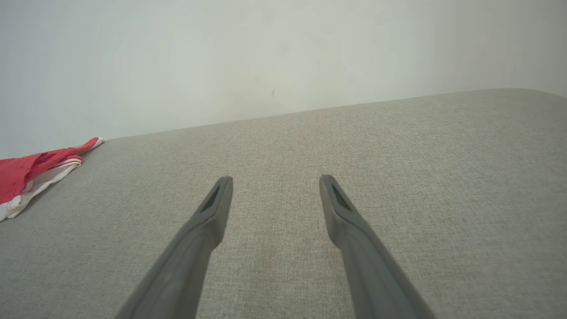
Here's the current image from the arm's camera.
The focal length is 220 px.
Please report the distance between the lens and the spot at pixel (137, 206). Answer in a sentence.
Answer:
It's about 229 millimetres away.
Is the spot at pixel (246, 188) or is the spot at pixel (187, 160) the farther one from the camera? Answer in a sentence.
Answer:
The spot at pixel (187, 160) is deeper.
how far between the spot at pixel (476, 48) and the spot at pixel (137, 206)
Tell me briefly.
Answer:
674 millimetres or so.
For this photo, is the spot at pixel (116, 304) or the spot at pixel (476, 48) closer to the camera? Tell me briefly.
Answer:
The spot at pixel (116, 304), by the look of it.
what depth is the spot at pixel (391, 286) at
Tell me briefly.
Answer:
Close to 59 millimetres.
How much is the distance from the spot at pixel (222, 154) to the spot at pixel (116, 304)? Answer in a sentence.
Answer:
It comes to 187 millimetres.
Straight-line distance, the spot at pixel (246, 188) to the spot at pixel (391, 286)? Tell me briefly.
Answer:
Straight line: 178 millimetres.
